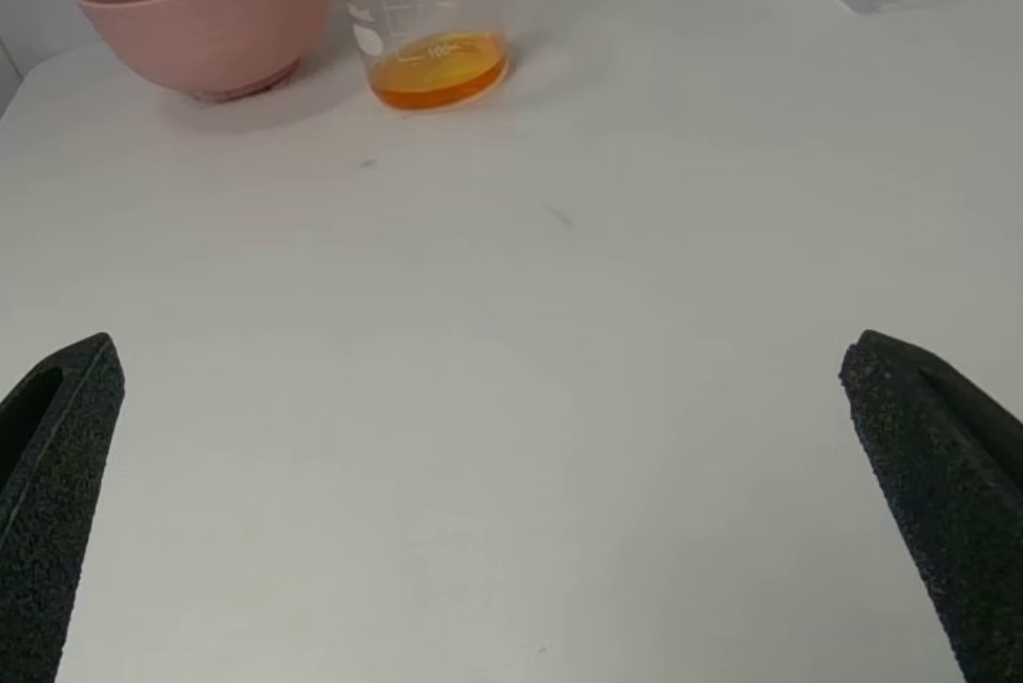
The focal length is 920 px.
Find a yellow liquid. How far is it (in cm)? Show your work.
Location: (446, 66)
Endpoints: (373, 89), (506, 51)
Apparent size = sqrt((506 - 373)^2 + (89 - 51)^2) = 138 px
Physical size: about 6.9 cm
Distance from the camera = focal length * physical size / apparent size = 920 * 6.9 / 138 = 46.0 cm
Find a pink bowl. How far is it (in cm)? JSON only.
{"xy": [213, 42], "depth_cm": 47.8}
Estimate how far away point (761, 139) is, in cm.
37.4
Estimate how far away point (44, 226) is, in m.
0.467
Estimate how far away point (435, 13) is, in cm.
48.4
